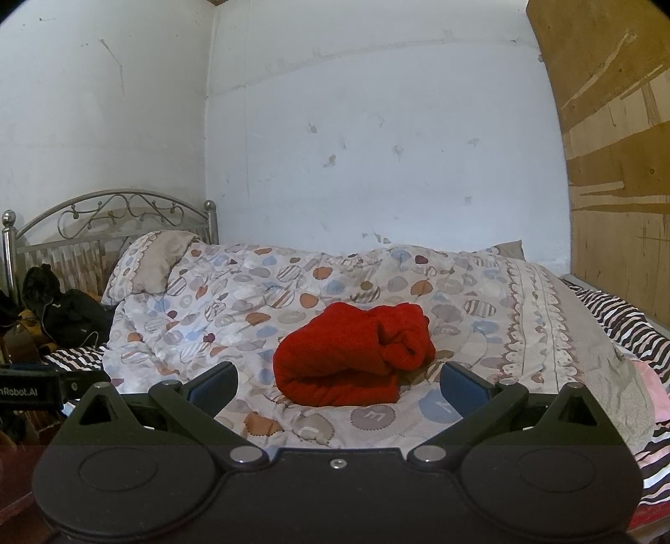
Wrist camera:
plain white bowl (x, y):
not found
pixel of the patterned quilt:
x=482, y=301
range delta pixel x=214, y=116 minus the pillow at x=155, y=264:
97.2 centimeters
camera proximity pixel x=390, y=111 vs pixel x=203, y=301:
pixel x=203, y=301
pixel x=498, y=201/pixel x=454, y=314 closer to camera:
pixel x=454, y=314
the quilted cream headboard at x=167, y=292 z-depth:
quilted cream headboard not visible
